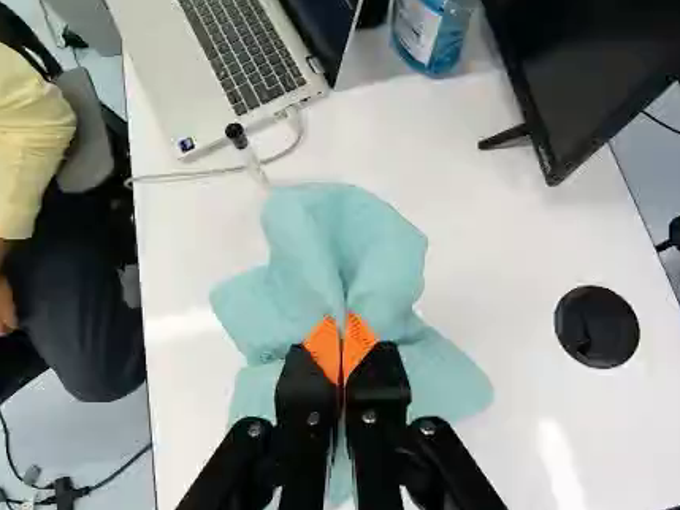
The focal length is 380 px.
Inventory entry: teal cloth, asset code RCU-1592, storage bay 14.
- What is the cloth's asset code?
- The cloth's asset code is RCU-1592.
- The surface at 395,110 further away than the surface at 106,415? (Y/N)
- N
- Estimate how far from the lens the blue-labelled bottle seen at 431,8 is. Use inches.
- 16.8 inches
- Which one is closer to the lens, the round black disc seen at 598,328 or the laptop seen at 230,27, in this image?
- the round black disc
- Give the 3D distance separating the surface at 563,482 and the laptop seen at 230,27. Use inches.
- 27.0 inches
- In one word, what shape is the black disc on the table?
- Round
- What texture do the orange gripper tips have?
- The orange tips have a ridged, perforated-looking texture.
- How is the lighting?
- Bright, with glare on the table
